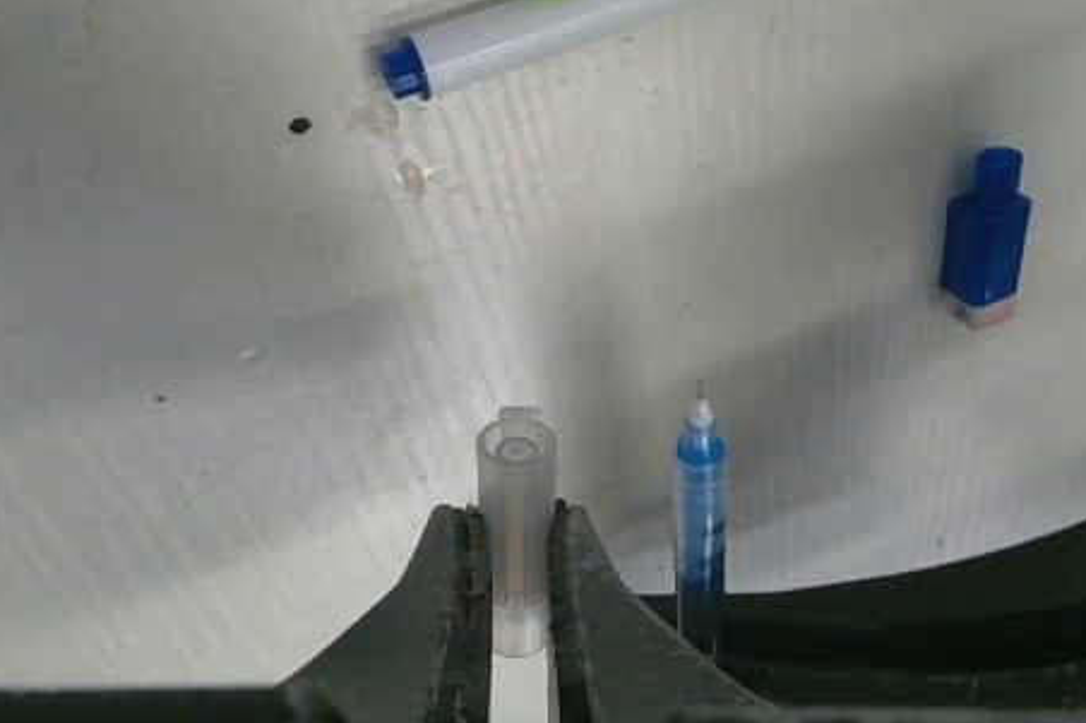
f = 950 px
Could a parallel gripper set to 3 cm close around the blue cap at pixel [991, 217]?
Yes.

